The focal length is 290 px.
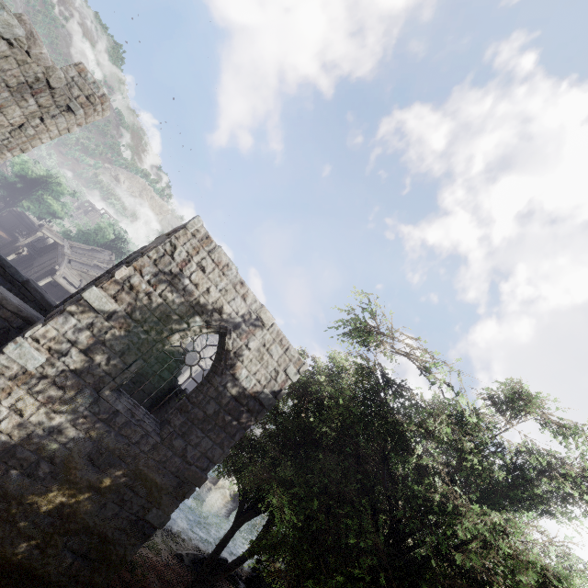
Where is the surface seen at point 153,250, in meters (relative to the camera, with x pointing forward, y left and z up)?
(7.38, 3.51, 1.09)

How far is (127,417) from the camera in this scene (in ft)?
24.1

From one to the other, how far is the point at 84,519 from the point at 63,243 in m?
37.3

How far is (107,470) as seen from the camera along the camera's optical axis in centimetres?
728

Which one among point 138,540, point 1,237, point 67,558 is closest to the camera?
point 67,558

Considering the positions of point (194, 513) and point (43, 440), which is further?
point (194, 513)

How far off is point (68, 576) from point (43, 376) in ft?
16.4

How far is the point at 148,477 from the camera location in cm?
779

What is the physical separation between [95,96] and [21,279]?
6731mm

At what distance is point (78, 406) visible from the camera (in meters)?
6.83

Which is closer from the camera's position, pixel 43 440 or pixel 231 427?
pixel 43 440

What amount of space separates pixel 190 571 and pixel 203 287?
1612 cm

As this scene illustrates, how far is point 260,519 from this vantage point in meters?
35.8

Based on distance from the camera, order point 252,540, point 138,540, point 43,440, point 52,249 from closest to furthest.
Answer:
point 43,440 → point 138,540 → point 252,540 → point 52,249

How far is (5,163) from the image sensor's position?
179ft

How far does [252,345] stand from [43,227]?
41.9 m

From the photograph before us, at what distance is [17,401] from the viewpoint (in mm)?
6258

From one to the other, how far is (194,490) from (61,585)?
130 inches

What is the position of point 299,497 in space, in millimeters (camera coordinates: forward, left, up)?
(8836, -152, -6116)

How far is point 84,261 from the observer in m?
31.2

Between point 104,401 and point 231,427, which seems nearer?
point 104,401

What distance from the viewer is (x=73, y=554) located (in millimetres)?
7059

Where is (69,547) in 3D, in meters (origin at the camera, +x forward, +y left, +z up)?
(7.00, 5.35, -6.02)
